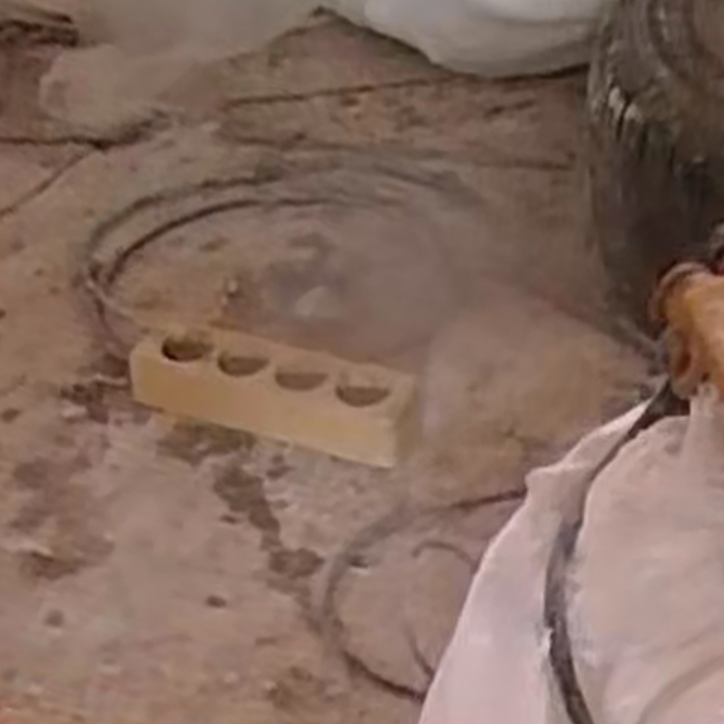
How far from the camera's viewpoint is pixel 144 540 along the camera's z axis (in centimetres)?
89.5

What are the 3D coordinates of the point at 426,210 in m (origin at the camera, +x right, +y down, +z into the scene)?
(0.057, -0.135, 1.250)

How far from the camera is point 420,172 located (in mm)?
1289

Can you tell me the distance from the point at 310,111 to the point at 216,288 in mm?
359

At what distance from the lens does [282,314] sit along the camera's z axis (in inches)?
41.89

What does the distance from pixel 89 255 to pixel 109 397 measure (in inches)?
7.51

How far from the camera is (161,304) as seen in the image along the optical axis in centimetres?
110.8

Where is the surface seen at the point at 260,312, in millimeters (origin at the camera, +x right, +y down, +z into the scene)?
(-79, -38, 1074)

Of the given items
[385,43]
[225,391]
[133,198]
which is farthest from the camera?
[385,43]

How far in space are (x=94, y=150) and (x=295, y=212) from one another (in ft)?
0.782

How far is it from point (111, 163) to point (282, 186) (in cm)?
16.7

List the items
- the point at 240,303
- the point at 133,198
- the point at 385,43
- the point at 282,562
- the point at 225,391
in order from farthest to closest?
the point at 385,43 → the point at 133,198 → the point at 240,303 → the point at 225,391 → the point at 282,562

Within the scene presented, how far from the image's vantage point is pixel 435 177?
50.14 inches

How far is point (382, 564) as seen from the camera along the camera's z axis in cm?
84.5

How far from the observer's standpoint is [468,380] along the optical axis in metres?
1.013

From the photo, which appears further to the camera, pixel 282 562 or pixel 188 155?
pixel 188 155

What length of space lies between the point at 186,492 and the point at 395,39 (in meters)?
0.659

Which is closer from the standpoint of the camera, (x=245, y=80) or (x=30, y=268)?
(x=30, y=268)

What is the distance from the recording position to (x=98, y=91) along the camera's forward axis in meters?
1.396

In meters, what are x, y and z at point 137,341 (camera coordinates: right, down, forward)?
(-0.165, -0.015, 1.009)

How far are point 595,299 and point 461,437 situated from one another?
0.190 meters

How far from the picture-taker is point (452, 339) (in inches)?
41.66
